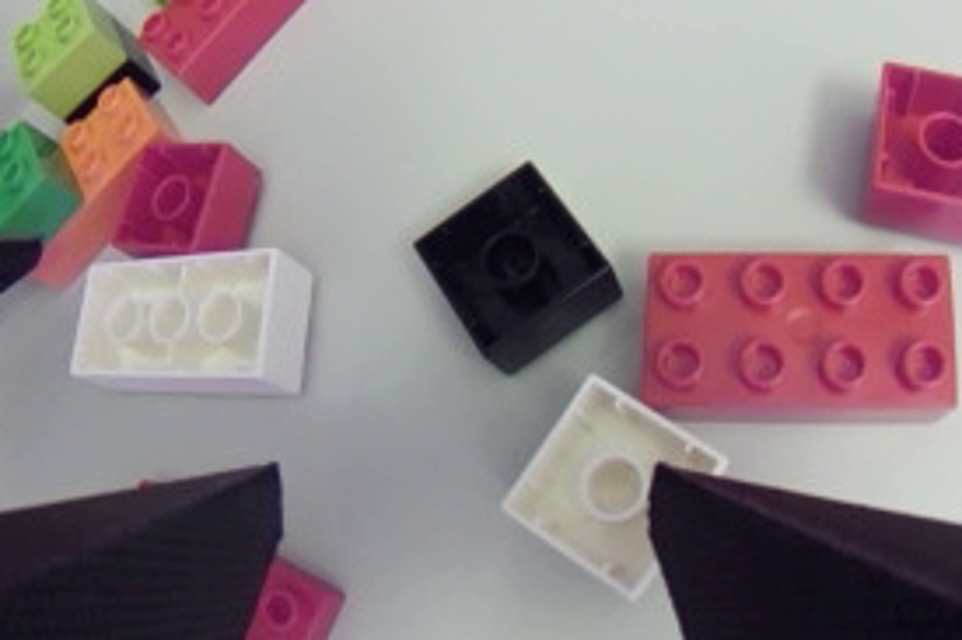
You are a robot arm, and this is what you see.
Looking at the picture, what's the actual width of the black block at (519, 267) in inches? Use a full sentence.
Answer: Side to side, the width of the black block at (519, 267) is about 1.2 inches.
depth of the small white brick at (194, 320)
(in inches) Use a full sentence.
Answer: As far as I can tell, the small white brick at (194, 320) is 7.4 inches from the camera.
Tell me the distance from the viewpoint to the black block at (519, 267). (in inches) Use a full sentence.
Answer: The black block at (519, 267) lies at roughly 6.7 inches from the camera.
